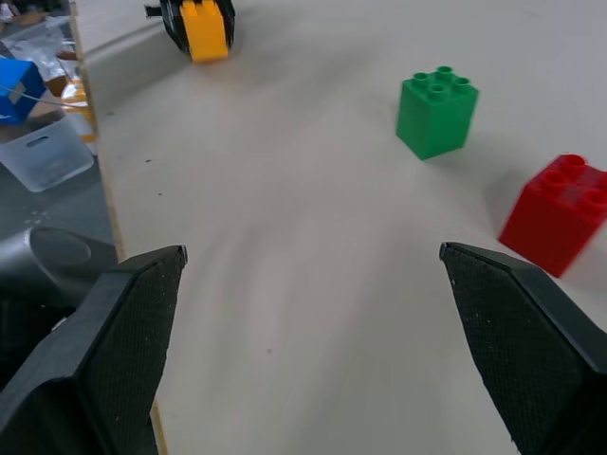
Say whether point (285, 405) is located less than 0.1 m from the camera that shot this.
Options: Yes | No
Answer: No
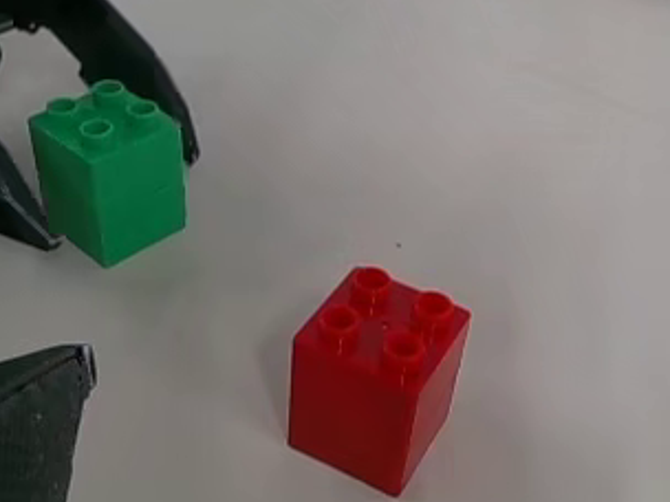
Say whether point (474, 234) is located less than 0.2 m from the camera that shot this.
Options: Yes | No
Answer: No
